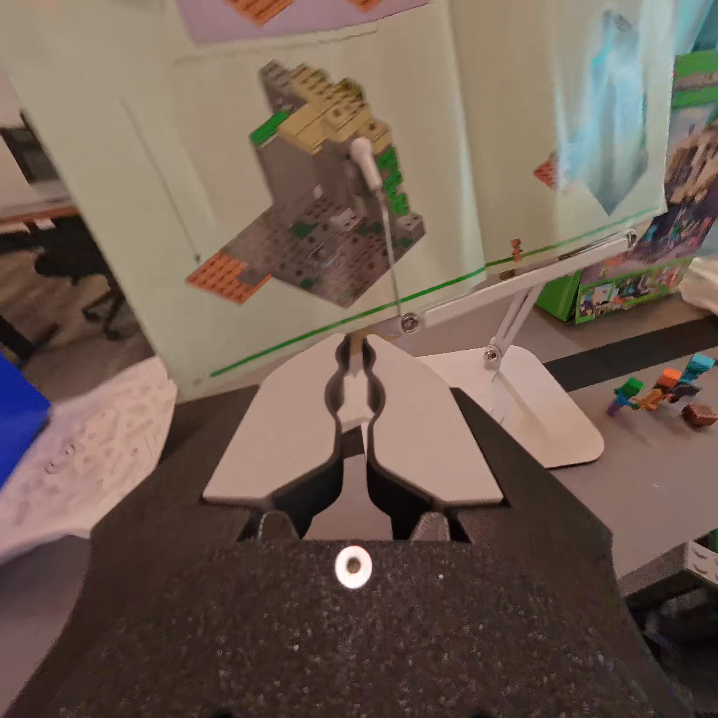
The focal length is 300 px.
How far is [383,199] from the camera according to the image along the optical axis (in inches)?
6.02

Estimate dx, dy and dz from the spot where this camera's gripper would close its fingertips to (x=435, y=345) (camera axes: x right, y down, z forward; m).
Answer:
(0.107, -0.009, 0.272)

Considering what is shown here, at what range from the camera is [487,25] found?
15.7 cm

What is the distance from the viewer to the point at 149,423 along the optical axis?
0.275m

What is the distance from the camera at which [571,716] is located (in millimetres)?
36

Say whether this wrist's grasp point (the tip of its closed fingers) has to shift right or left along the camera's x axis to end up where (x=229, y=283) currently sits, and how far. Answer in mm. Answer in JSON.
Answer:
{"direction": "left", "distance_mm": 62}

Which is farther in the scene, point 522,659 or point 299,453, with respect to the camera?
point 299,453

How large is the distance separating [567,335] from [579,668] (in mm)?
450

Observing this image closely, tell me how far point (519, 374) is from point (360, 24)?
1.105 ft

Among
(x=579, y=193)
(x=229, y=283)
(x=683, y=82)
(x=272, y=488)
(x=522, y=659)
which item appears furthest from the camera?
(x=683, y=82)

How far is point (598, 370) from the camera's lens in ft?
1.166

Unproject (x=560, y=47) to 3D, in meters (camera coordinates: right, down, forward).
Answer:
(0.115, -0.178, 0.172)

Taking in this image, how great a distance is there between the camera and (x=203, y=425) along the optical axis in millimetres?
351

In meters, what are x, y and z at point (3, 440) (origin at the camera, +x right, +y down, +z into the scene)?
(-0.366, 0.084, 0.310)

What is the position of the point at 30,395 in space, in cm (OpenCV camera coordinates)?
(-38.7, 4.3, 35.5)

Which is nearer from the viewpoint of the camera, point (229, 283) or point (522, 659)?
point (522, 659)

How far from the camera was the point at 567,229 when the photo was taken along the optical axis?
0.201 metres

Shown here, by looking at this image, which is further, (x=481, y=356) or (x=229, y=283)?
(x=481, y=356)

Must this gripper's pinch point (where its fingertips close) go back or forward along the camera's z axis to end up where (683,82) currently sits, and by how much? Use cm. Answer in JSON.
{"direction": "forward", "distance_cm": 12.7}

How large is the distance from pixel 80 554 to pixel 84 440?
0.096 metres

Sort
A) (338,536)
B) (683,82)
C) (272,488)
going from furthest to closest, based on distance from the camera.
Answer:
(683,82), (338,536), (272,488)

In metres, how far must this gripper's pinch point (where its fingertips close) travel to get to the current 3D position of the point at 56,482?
0.309

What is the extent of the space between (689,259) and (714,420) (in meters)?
0.263

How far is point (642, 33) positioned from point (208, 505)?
345 mm

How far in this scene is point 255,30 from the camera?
0.124 meters

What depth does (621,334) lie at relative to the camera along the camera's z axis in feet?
1.298

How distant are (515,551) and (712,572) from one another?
0.181 m
